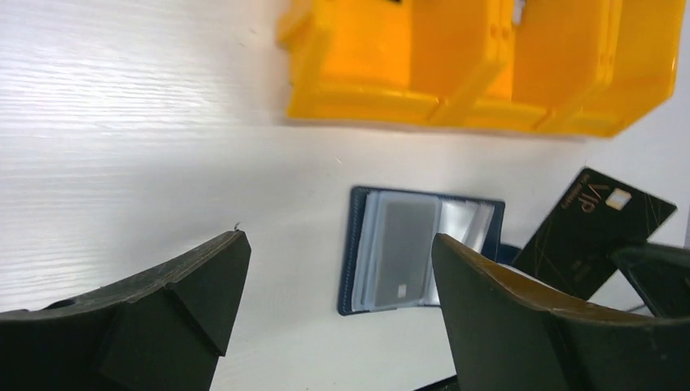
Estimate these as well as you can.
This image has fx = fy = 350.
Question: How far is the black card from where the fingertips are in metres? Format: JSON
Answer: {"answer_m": 0.168}

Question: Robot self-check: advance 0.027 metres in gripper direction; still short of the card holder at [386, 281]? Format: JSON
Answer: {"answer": true}

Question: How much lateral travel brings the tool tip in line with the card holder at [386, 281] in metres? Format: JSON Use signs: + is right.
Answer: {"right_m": 0.034}

